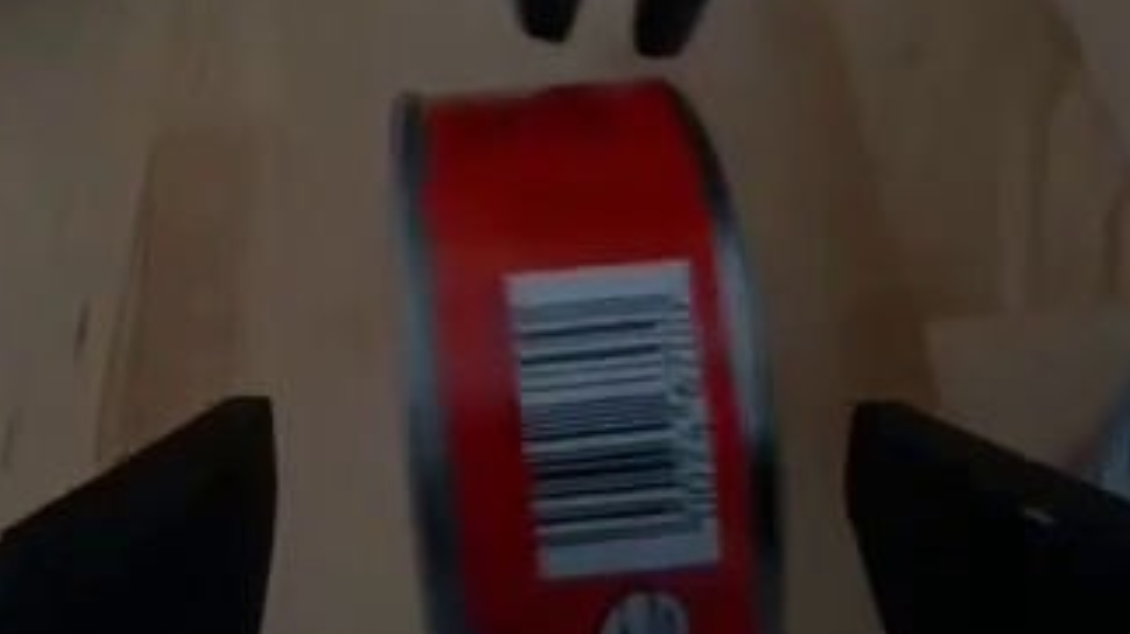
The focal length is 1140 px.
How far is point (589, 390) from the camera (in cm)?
10.6
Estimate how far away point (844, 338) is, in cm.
19.5
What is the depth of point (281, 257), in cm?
21.4
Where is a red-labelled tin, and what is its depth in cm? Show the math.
Location: (592, 432)
Edge pixels: (412, 445), (770, 410)
Apparent size = sqrt((770 - 412)**2 + (445 - 410)**2) = 360 px
Real size ~ 3.4 cm
Distance from the camera = focal length * real size / apparent size = 1140 * 3.4 / 360 = 10.8 cm
